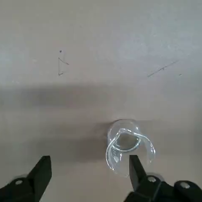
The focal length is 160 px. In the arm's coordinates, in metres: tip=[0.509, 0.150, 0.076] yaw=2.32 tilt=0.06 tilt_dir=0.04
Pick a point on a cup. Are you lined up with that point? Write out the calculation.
Cup: pixel (127, 147)
Going straight down, the gripper lands at: (96, 132)
Error right in the picture ≈ 0.043 m
Error up in the picture ≈ -0.021 m
Picture right, in the arm's axes = (cos(yaw), sin(yaw)) = (cos(2.32), sin(2.32)) = (-0.681, 0.732)
Picture up, in the arm's axes = (-sin(yaw), cos(yaw)) = (-0.732, -0.681)
Move = error right * picture right + error up * picture up = 0.043 * (-0.681, 0.732) + (-0.021) * (-0.732, -0.681) = (-0.014, 0.046) m
Target = tip + move = (0.509, 0.150) + (-0.014, 0.046) = (0.495, 0.196) m
Distance to move = sqrt((-0.014)^2 + 0.046^2) = 0.048 m
Lined up (within 0.02 m)? 0.048 >= 0.02, so no
